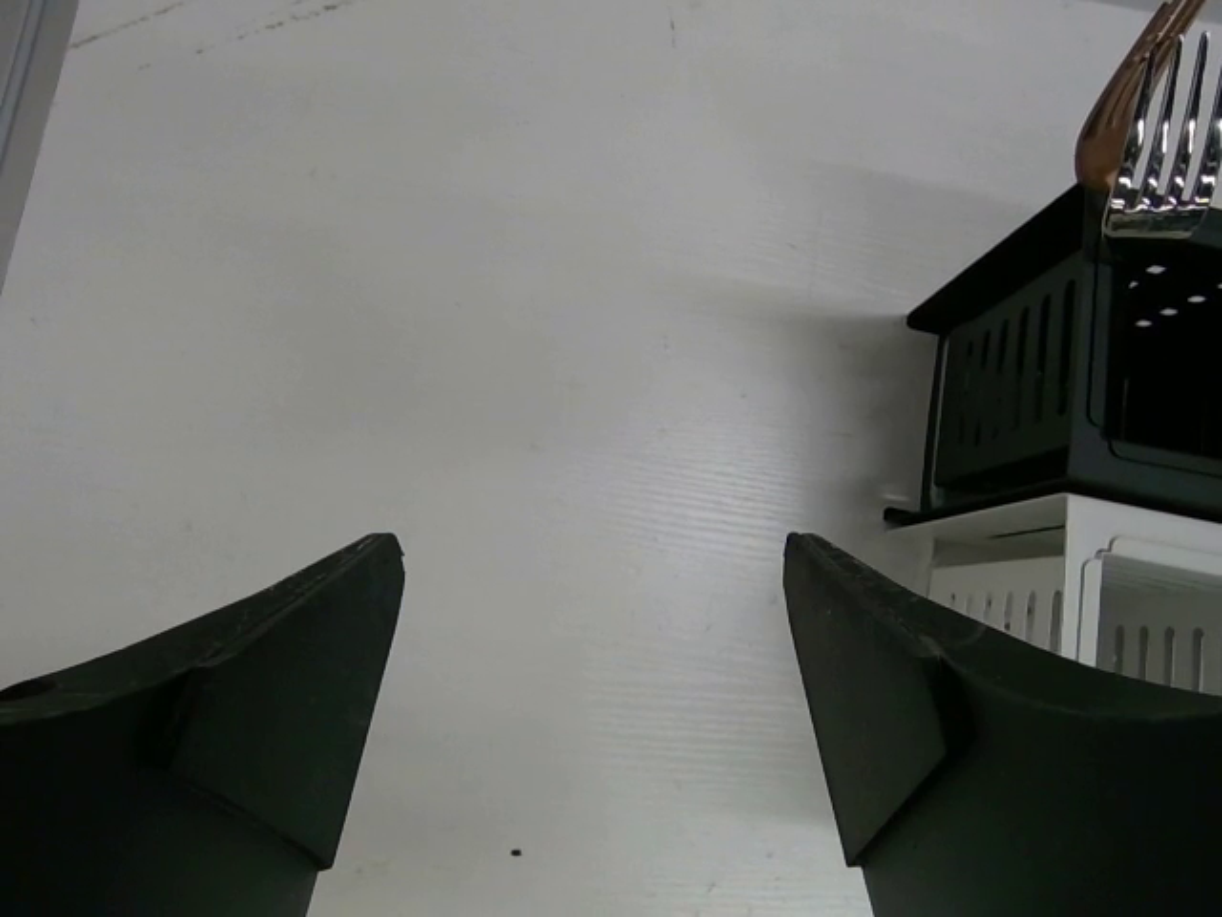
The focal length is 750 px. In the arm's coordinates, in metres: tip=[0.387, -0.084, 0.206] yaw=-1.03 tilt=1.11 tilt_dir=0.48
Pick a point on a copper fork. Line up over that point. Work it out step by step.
Copper fork: at (1104, 132)
Spot straight below the gripper: (559, 598)
Offset right in the image ~ 0.157 m
Offset up in the image ~ 0.128 m
Image right, in the arm's axes = (cos(yaw), sin(yaw)) = (cos(-1.03), sin(-1.03)) = (0.515, -0.857)
Image up, in the arm's axes = (-sin(yaw), cos(yaw)) = (0.857, 0.515)
Move = offset right * image right + offset up * image up = 0.157 * (0.515, -0.857) + 0.128 * (0.857, 0.515) = (0.191, -0.069) m
Goal = tip + move = (0.387, -0.084) + (0.191, -0.069) = (0.578, -0.153) m
Distance to move = sqrt(0.191**2 + (-0.069)**2) = 0.203 m
Lined up before the move (within 0.02 m)? 0.203 >= 0.02, so no
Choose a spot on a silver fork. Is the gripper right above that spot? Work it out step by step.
Silver fork: at (1142, 211)
Spot straight below the gripper: (559, 598)
Offset right in the image ~ 0.172 m
Offset up in the image ~ 0.107 m
Image right, in the arm's axes = (cos(yaw), sin(yaw)) = (cos(-1.03), sin(-1.03)) = (0.515, -0.857)
Image up, in the arm's axes = (-sin(yaw), cos(yaw)) = (0.857, 0.515)
Move = offset right * image right + offset up * image up = 0.172 * (0.515, -0.857) + 0.107 * (0.857, 0.515) = (0.180, -0.092) m
Goal = tip + move = (0.387, -0.084) + (0.180, -0.092) = (0.567, -0.176) m
Distance to move = sqrt(0.180**2 + (-0.092)**2) = 0.202 m
Lined up (within 0.02 m)? 0.202 >= 0.02, so no
